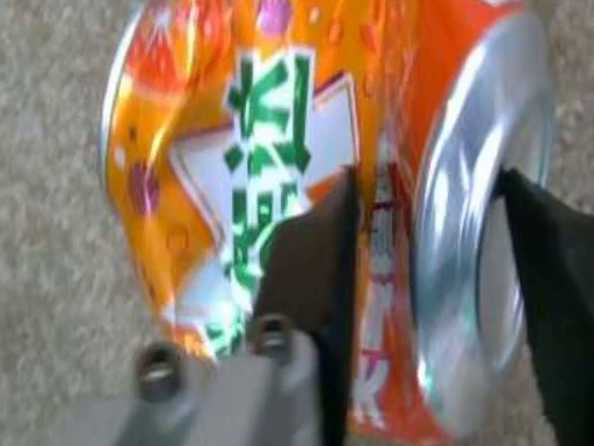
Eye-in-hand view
Seen from the camera, the crushed orange can at <294, 152> lies at a depth of 134 millimeters.
Straight-line distance, the crushed orange can at <294, 152> to point <379, 330>: 37 millimeters.
Point <265, 177> appears at a camera distance of 138 millimeters.
